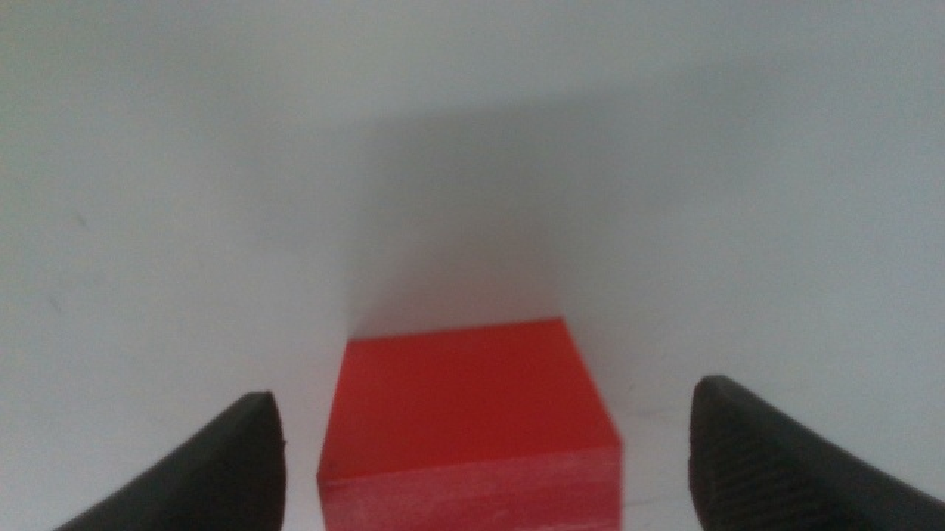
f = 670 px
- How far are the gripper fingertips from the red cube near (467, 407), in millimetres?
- My estimate: 7 mm.
